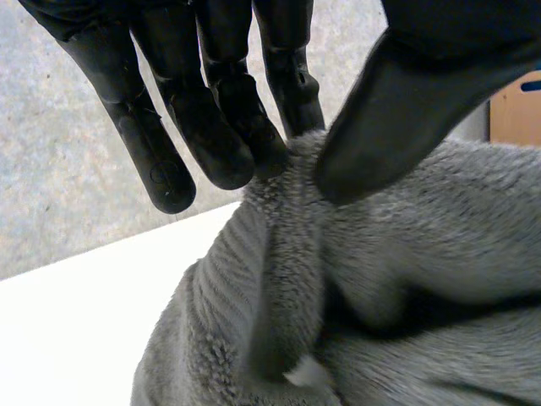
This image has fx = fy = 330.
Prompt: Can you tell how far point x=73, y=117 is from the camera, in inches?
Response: 23.1

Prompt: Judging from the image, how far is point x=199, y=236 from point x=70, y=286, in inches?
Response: 8.6

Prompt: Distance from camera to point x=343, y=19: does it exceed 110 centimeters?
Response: No

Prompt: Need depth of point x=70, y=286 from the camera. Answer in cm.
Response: 49.6

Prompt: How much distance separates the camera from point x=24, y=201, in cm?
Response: 56.8

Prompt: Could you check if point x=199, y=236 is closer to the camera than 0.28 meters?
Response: No

